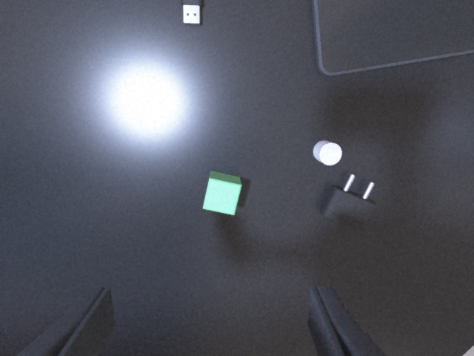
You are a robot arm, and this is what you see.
Do I correct left or right to get aligned with the cap? -> right
can u tell if the plug located at (348, 205) is left or right of gripper -> right
For alignment with the phone, how much vertical motion in the tool frame does the gripper need, in centimeters? No need to be exact. -> 13 centimeters up
What's the distance from my viewpoint to the cap, in centimeters? No need to be exact. -> 23 centimeters
How far must I translate sideways so my jaws align with pixel (208, 314), in centimeters? No need to be exact. -> 2 centimeters left
How much approach distance remains between the fingertips and the plug located at (348, 205), in centimeters? No need to be exact. -> 13 centimeters
How far does the phone sit to either side of the jaws, in centimeters? No need to be exact. -> 13 centimeters right
